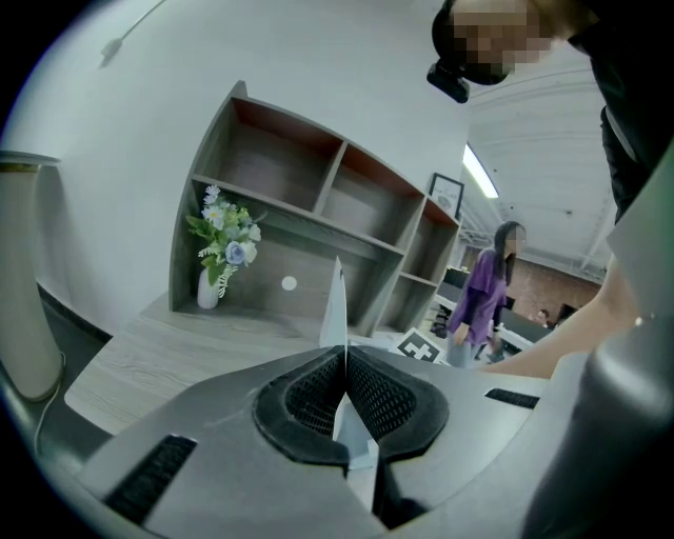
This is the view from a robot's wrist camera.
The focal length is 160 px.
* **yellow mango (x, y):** yellow mango not visible
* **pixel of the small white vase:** (206, 291)
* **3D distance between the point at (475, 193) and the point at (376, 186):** 339.0 cm
